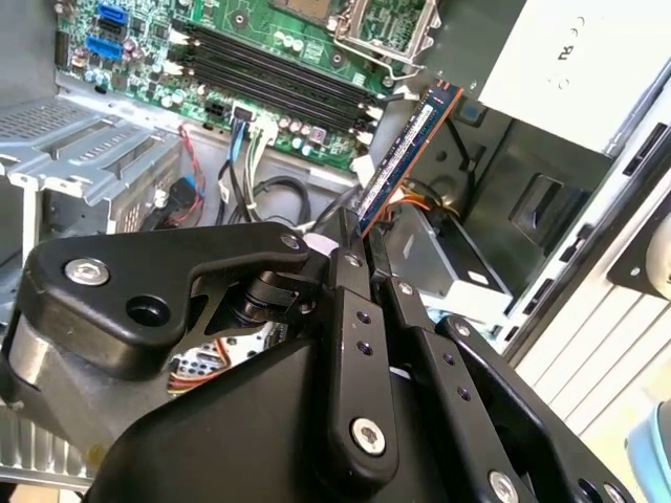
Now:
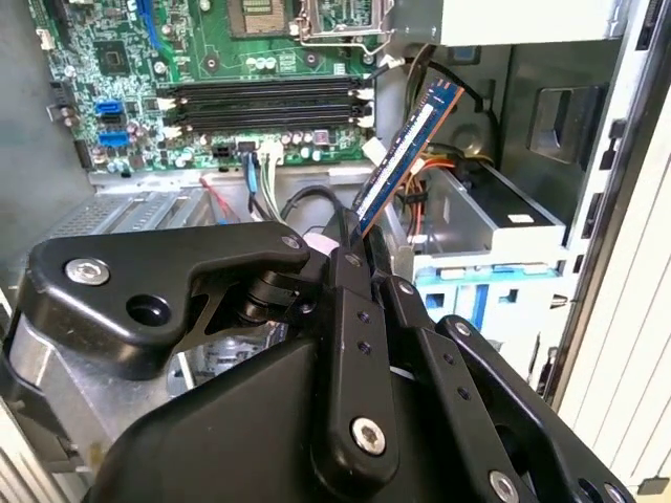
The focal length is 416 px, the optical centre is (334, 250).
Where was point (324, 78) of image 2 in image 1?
[342, 81]
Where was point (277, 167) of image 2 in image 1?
[266, 146]
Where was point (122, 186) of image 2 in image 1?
[90, 99]
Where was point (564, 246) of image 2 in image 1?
[506, 315]
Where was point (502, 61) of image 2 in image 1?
[498, 133]
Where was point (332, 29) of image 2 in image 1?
[368, 41]
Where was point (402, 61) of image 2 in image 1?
[417, 97]
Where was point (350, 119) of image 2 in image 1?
[351, 130]
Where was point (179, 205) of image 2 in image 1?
[150, 145]
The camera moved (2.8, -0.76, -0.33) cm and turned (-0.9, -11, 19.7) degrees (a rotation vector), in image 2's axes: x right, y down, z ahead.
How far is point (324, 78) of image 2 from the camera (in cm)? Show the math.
Match in image 1: (342, 81)
Lens distortion: small
Without the rotation = (342, 81) rotated by (0.9, 11, -19.7) degrees = (362, 66)
Parallax in x = 362 - 324 = 38 px
Pixels from centre = 362 - 334 = 28 px
Depth = (focal length * move right - pixels from centre * move ahead) / parallax = (416 * 2.8 - 28 * (-0.33)) / 38 = (1164.8 - (-9.24)) / 38 = 1174.04 / 38 = 30.9 cm
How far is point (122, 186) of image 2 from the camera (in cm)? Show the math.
Match in image 1: (90, 99)
Lens distortion: small
Without the rotation = (90, 99) rotated by (0.9, 11, -19.7) degrees = (153, 177)
Parallax in x = 153 - 122 = 31 px
Pixels from centre = 153 - 334 = -181 px
Depth = (focal length * move right - pixels from centre * move ahead) / parallax = (416 * 2.8 - (-181) * (-0.33)) / 31 = (1164.8 - 59.73) / 31 = 1105.07 / 31 = 35.6 cm
